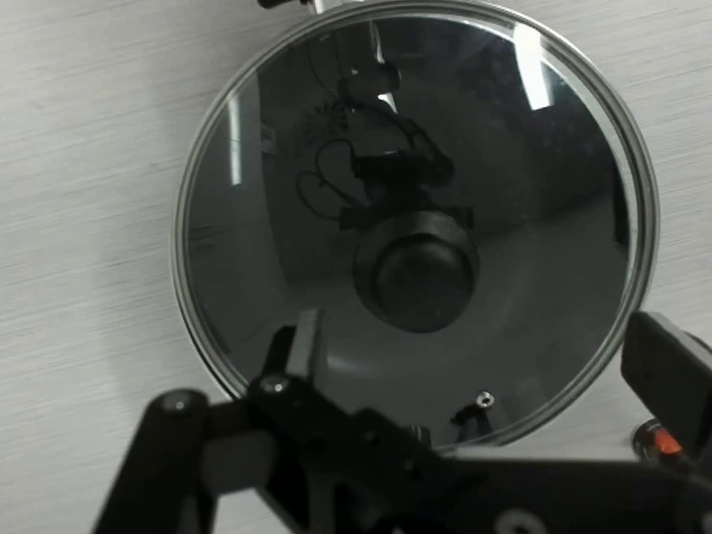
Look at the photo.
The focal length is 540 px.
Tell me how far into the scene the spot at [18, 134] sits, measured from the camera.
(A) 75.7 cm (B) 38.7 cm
(B)
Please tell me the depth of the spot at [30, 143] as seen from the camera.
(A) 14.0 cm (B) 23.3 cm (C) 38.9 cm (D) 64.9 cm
(C)
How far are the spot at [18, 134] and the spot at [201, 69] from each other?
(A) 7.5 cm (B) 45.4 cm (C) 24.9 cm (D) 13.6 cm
(D)
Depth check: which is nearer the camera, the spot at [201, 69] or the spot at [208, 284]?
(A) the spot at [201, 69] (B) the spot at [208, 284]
(B)
